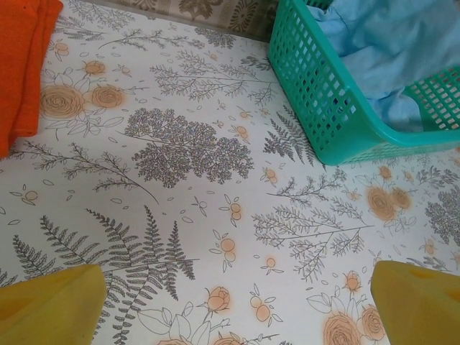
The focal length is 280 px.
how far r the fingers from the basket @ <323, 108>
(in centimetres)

24.8 cm.

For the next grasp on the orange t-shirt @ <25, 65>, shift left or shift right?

Left.

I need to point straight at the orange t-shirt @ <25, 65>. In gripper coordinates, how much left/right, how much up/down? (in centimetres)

Left: 17.8 cm; up: 5.2 cm.

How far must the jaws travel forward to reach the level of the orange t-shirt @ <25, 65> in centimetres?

18.1 cm.

